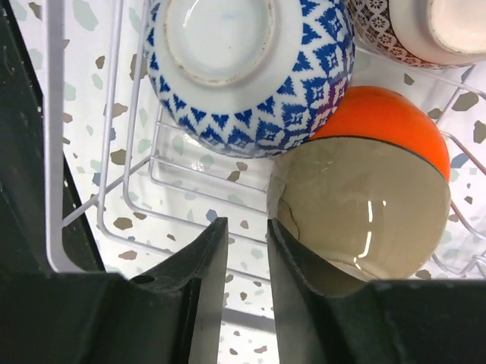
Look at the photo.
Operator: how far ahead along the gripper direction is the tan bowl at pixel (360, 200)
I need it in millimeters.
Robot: approximately 8mm
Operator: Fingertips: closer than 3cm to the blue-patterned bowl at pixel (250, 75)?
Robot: no
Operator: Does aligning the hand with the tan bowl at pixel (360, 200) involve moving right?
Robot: yes
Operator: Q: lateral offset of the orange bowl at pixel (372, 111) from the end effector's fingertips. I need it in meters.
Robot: 0.071m to the right
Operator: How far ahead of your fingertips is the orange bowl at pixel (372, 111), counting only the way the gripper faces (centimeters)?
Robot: approximately 5.8cm
